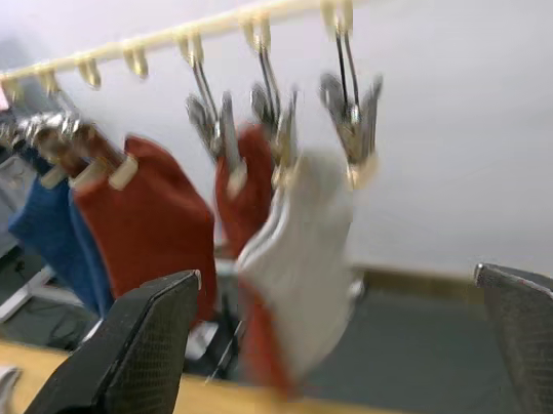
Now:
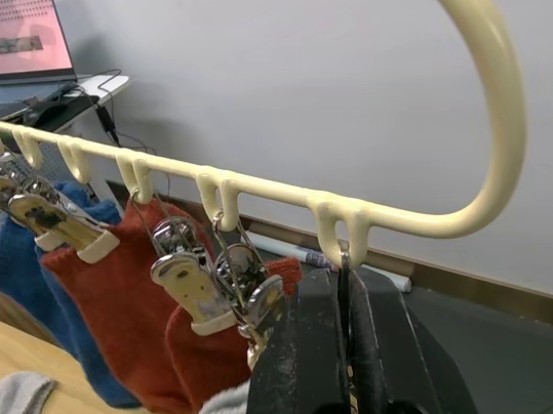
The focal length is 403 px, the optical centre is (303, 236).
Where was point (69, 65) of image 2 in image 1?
[5, 106]
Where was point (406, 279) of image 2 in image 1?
[360, 282]
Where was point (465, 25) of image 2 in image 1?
out of view
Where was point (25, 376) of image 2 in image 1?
out of view
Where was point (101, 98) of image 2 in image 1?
hidden
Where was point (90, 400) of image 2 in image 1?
hidden
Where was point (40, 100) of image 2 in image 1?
out of view
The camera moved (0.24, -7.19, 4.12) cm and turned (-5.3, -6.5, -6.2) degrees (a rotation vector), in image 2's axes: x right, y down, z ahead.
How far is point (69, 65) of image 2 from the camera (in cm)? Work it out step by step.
In image 1: (5, 106)
Lens distortion: too large to triangulate
Depth ≈ 109.8 cm
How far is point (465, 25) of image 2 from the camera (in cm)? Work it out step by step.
In image 1: out of view, so can't triangulate
Depth ≈ 7.3 cm
